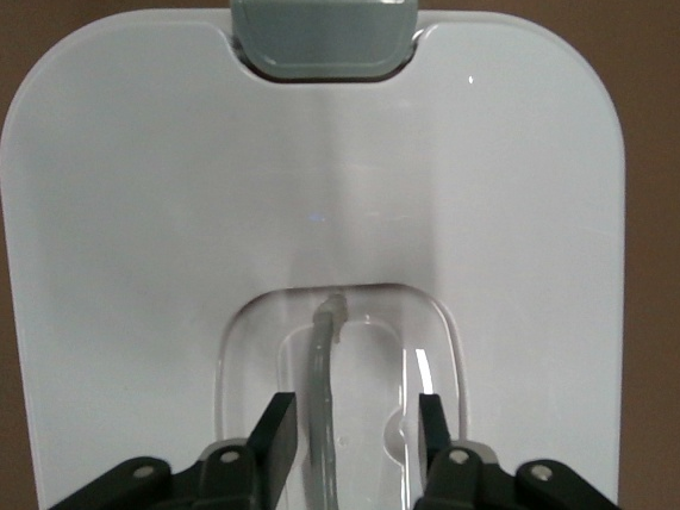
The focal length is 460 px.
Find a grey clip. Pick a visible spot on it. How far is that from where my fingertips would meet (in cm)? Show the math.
Where the fingertips would meet: pixel (355, 434), depth ≈ 16.4 cm
Grey clip: pixel (292, 35), depth ≈ 15.5 cm
Forward = object depth − fingertip depth = 15.5 − 16.4 = -0.9 cm
Right of the fingertips ≈ -2.1 cm
Down from the fingertips ≈ -13.8 cm
Total distance = √(forward² + right² + down²) = √((-0.9)² + (-2.1)² + (-13.8)²) = 14.0 cm
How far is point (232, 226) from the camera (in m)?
0.165
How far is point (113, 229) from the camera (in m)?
0.161
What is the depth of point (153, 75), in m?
0.155
